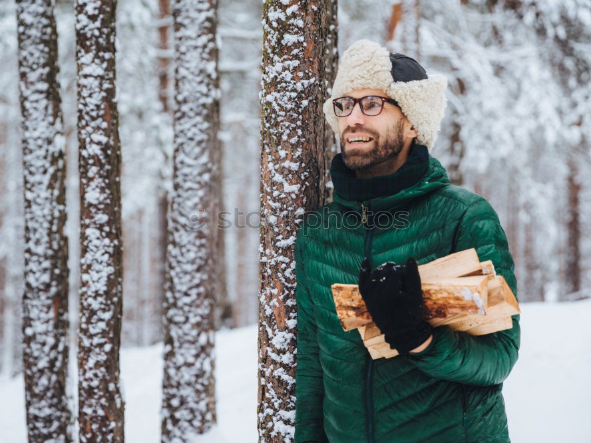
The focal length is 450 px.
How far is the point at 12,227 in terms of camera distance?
46.4 ft

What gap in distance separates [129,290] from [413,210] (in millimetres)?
27138

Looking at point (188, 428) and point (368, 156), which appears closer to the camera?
point (368, 156)

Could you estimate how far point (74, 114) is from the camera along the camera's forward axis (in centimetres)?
969

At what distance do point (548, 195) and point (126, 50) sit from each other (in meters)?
9.68

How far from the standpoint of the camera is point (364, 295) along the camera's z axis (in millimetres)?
1627

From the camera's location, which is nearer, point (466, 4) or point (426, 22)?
point (426, 22)

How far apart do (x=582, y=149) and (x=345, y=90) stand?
10.4 m

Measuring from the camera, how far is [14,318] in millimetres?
12762

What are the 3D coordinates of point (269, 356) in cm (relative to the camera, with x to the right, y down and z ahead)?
(-15, 79, 263)

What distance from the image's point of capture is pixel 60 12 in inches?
377

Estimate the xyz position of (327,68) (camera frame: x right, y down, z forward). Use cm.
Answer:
(21, -104, 307)

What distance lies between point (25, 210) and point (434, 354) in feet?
13.9

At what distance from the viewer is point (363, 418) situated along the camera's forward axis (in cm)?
190

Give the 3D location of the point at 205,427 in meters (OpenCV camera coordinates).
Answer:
(-0.94, 2.14, 4.70)

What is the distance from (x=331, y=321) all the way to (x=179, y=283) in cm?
307

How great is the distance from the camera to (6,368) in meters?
24.8

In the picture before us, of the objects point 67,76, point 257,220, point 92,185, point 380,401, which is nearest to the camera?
point 380,401

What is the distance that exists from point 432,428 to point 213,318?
3439mm

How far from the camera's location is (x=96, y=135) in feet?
12.5

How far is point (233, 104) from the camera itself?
12.4 m

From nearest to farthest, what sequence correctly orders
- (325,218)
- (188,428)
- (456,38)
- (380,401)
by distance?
(380,401), (325,218), (188,428), (456,38)

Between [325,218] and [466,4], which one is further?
[466,4]
